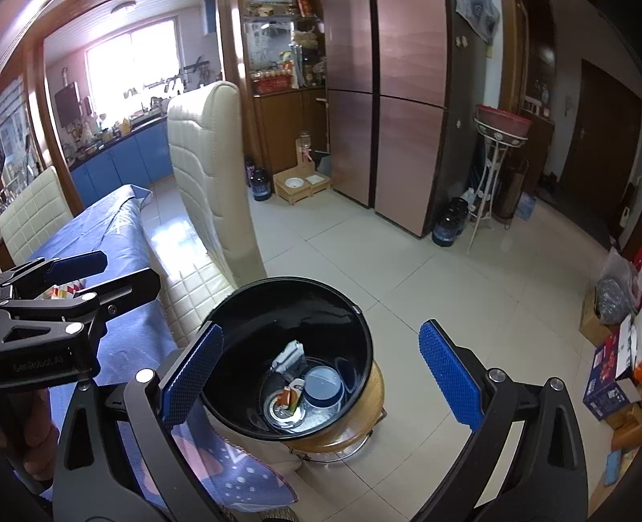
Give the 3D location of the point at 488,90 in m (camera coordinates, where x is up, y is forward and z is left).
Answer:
(1.054, 1.016, -1.066)

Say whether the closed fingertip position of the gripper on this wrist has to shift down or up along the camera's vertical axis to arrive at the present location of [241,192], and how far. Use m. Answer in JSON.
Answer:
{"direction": "up", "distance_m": 0.131}

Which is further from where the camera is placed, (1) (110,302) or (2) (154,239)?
(2) (154,239)

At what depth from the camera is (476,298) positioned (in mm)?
1077

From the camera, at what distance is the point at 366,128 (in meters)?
1.298

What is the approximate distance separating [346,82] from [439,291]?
129.6 cm

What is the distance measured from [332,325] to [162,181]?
3.152 meters

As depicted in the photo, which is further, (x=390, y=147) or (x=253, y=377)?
(x=390, y=147)

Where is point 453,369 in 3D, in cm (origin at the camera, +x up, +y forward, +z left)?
(-4.1, 7.4, -4.9)

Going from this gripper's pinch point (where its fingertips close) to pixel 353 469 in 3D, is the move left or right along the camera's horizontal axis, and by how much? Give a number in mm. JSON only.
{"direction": "right", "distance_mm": 113}

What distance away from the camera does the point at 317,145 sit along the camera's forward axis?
189.7 centimetres

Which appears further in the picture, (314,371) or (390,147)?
(390,147)

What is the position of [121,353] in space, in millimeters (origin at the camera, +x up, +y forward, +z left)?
(-102, 185, 211)

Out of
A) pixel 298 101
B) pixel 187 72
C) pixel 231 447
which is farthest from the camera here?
pixel 187 72

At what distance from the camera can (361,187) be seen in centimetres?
161.5

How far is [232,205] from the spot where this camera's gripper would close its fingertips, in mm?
264

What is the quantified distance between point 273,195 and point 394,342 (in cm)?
144.3

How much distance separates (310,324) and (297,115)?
172.6 cm

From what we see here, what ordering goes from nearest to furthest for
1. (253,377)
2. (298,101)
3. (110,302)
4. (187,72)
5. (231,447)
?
(110,302), (231,447), (253,377), (298,101), (187,72)

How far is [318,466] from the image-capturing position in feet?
2.059

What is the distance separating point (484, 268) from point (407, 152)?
79.7 centimetres

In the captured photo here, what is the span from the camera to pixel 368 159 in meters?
1.420

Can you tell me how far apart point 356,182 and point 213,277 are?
1237 mm

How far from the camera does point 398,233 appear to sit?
4.862 feet

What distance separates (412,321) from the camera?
40.57 inches

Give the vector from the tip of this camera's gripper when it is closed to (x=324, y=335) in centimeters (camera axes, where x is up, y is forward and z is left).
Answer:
(-9.0, 26.3, -0.7)

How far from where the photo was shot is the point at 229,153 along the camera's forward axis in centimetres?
28.7
